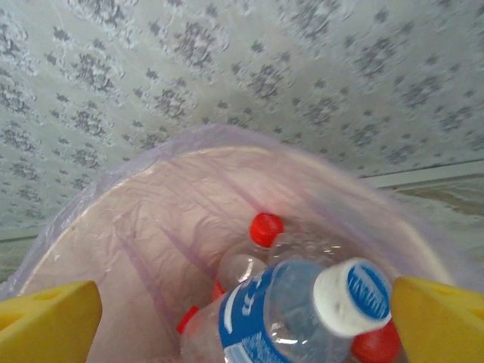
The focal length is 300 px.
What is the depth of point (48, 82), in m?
0.320
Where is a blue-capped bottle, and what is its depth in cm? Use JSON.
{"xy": [301, 311], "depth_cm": 14.9}
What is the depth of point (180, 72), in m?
0.314
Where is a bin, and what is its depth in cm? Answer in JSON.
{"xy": [148, 231], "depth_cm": 25.8}
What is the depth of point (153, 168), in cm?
21.2
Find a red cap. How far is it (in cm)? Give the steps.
Location: (266, 226)
Edges: (254, 240), (276, 216)
Span in the image = sqrt((276 - 254)^2 + (240 - 216)^2) = 33 px
True span: about 3.0 cm
Depth = focal length * true span / span in the image = 300 * 3.0 / 33 = 27.3 cm
